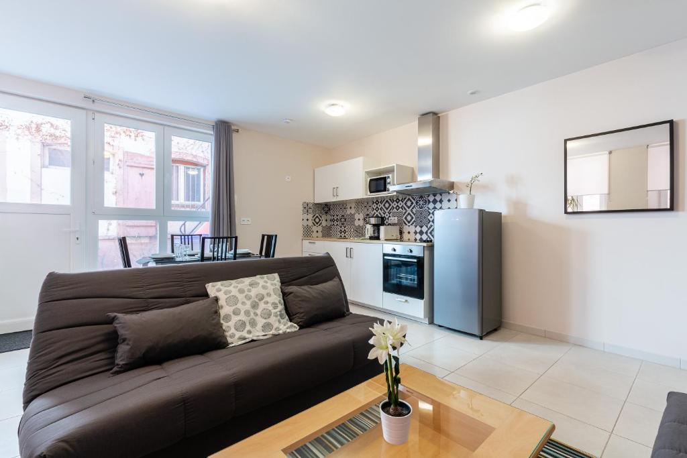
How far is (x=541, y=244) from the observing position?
3.21 metres

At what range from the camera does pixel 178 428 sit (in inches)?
48.6

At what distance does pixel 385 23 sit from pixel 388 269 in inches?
108

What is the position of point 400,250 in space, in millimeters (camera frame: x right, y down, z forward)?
(726, 272, 3885)

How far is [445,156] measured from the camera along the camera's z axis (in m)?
4.04

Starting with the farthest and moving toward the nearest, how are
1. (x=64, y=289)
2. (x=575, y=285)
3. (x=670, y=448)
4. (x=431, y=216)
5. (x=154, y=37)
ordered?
(x=431, y=216) → (x=575, y=285) → (x=154, y=37) → (x=64, y=289) → (x=670, y=448)

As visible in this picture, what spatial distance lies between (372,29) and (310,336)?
2302 mm

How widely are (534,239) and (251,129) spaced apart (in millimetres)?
4119

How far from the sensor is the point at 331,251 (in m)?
4.95

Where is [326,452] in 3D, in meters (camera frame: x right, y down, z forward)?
(-0.06, 0.80, 1.09)

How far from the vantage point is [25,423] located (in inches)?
45.1

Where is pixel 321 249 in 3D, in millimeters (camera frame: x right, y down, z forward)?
(-378, 338, 5160)

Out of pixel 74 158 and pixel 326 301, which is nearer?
pixel 326 301

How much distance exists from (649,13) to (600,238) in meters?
1.77

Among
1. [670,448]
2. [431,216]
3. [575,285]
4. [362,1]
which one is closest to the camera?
[670,448]

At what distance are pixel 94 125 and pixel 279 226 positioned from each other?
106 inches

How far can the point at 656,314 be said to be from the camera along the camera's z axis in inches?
101

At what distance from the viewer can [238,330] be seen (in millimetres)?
1893

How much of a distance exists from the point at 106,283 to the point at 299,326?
1.17 metres

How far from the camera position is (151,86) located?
336cm

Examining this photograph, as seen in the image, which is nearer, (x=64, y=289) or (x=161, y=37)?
(x=64, y=289)

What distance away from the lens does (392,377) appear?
1095 mm
